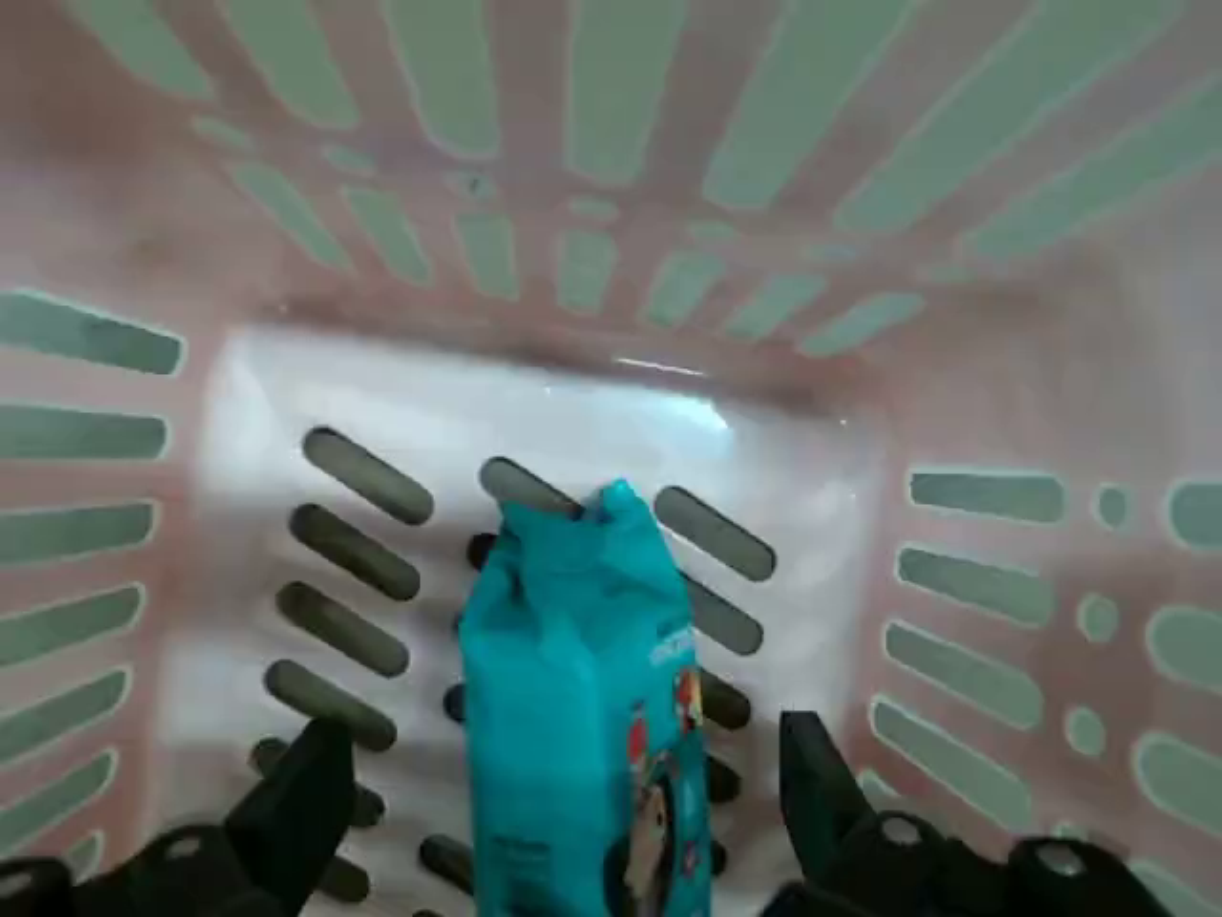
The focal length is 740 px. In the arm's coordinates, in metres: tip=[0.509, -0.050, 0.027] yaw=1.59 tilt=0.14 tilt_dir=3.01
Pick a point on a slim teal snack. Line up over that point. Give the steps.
Slim teal snack: pixel (571, 736)
Going straight down, the gripper lands at: (573, 720)
Gap right in the image ≈ 0.000 m
Gap up in the image ≈ 0.006 m, ignoring height (the point only appears below the landing spot because of the viewpoint)
Image right, in the arm's axes = (cos(yaw), sin(yaw)) = (cos(1.59), sin(1.59)) = (-0.019, 1.000)
Image up, in the arm's axes = (-sin(yaw), cos(yaw)) = (-1.000, -0.019)
Move = gap right × image right + gap up × image up = 0.000 × (-0.019, 1.000) + 0.006 × (-1.000, -0.019) = (-0.006, 0.000) m
New position = tip + move = (0.509, -0.050) + (-0.006, 0.000) = (0.503, -0.050) m
Distance to move = √((-0.006)² + 0.000²) = 0.006 m
Lined up before moving (within 0.02 m)? 0.006 < 0.02, so yes
